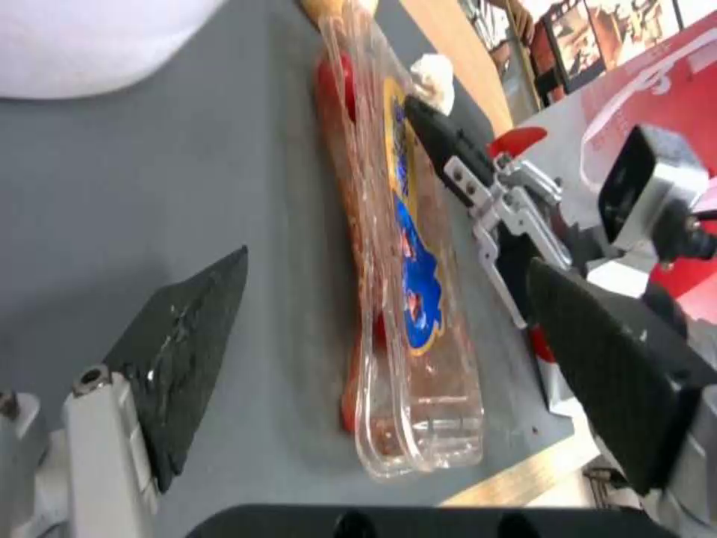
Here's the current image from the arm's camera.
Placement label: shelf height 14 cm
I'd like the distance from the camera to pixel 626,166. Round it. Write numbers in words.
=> eighteen centimetres
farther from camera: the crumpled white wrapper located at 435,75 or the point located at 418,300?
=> the crumpled white wrapper
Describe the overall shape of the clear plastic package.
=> Long and roughly rectangular, with rounded corners
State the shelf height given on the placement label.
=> 14 cm
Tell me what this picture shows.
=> Black-tipped robot grippers are around a clear plastic package holding something red on a grey surface, with other items in the background.
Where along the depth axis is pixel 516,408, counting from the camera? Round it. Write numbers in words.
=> thirty-four centimetres
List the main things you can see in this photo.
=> A clear plastic package with a blue and yellow label, robot gripper parts with black tips, a grey surface, a crumpled white item and a red and white object.
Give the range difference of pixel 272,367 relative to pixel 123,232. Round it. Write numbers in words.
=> three centimetres
